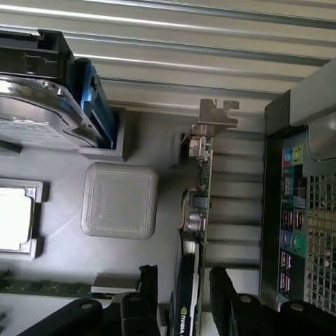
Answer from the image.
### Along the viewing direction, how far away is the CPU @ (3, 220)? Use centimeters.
21.9 centimeters

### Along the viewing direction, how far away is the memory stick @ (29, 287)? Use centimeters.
21.6 centimeters

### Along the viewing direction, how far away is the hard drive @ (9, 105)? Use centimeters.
11.4 centimeters

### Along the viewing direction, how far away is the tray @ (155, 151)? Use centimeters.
24.9 centimeters

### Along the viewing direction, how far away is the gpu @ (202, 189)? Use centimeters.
18.7 centimeters

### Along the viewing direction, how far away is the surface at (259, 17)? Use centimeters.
27.5 centimeters

